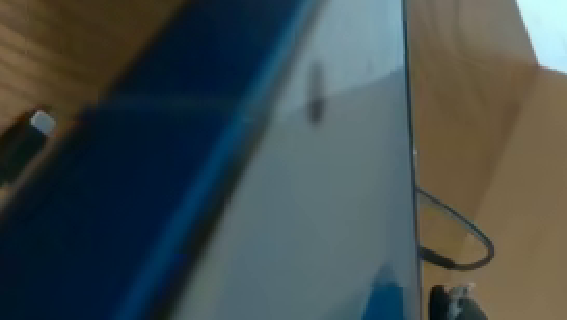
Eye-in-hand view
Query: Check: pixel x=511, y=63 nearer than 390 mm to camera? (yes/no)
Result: no
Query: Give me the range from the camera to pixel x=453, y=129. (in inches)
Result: approximately 27.5 in
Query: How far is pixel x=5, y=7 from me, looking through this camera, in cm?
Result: approximately 24.2 cm
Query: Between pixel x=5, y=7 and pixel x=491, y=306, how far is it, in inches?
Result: approximately 30.2 in
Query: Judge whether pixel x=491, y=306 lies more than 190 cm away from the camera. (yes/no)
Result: no
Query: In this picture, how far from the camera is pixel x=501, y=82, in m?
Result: approximately 0.789 m
